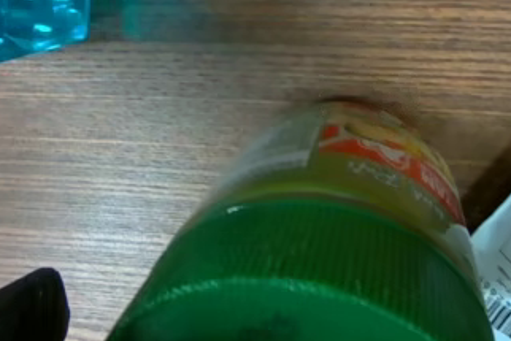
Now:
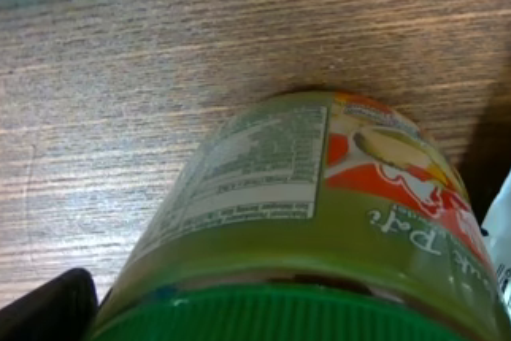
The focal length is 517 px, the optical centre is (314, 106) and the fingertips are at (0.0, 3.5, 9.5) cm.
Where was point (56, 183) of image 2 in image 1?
[151, 188]
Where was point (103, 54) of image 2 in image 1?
[216, 97]
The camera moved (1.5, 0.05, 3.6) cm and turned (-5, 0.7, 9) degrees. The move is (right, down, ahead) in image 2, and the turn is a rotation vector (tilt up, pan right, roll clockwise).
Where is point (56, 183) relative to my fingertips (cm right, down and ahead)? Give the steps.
Match in image 1: (151, 188)
Lens distortion: small
Corrected for the turn = (151, 188) rotated by (5, -0.7, -9) degrees = (157, 167)
Parallax in x = 157 − 56 = 101 px
Pixels from centre = 157 − 314 = -157 px
Depth = (focal length × move right − pixels from centre × move ahead) / parallax = (517 × 1.5 − (-157) × 3.6) / 101 = (775.5 − (-565.2)) / 101 = 1340.7 / 101 = 13.3 cm
Right of the camera = (x − centre x) × depth / focal length = (56 − 314) × 13.3 / 517 = -6.6 cm
Down from the camera = (y − centre y) × depth / focal length = (183 − 106) × 13.3 / 517 = 2.0 cm
From the fingertips = (right, down, depth) − fingertips = (-6.6, 2.0, 13.3) − (0.0, 3.5, 9.5) = (-6.6, -1.5, 3.8) cm
Would closing now pinch that exact spot? no
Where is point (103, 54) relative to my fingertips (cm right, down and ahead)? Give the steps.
Match in image 1: (216, 97)
Lens distortion: small
Corrected for the turn = (216, 97) rotated by (5, -0.7, -9) degrees = (205, 68)
Parallax in x = 205 − 103 = 102 px
Pixels from centre = 205 − 314 = -109 px
Depth = (focal length × move right − pixels from centre × move ahead) / parallax = (517 × 1.5 − (-109) × 3.6) / 102 = (775.5 − (-392.4)) / 102 = 1167.9 / 102 = 11.5 cm
Right of the camera = (x − centre x) × depth / focal length = (103 − 314) × 11.5 / 517 = -4.7 cm
Down from the camera = (y − centre y) × depth / focal length = (54 − 106) × 11.5 / 517 = -1.2 cm
From the fingertips = (right, down, depth) − fingertips = (-4.7, -1.2, 11.5) − (0.0, 3.5, 9.5) = (-4.7, -4.7, 2.0) cm
Would closing now pinch that exact spot? no
